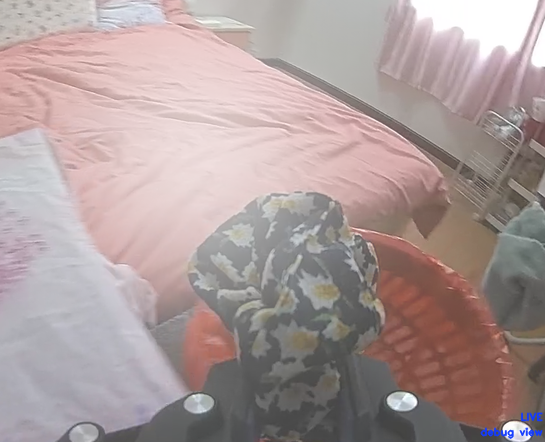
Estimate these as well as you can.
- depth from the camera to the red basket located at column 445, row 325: 34.9 centimeters
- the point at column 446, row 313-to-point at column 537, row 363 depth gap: 72.2 centimeters
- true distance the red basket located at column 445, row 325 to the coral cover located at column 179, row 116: 93.8 centimeters
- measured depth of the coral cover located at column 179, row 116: 106.1 centimeters
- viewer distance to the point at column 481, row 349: 30.1 centimeters
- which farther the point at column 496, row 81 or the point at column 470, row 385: The point at column 496, row 81
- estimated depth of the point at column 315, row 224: 10.0 centimeters
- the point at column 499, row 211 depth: 183.6 centimeters
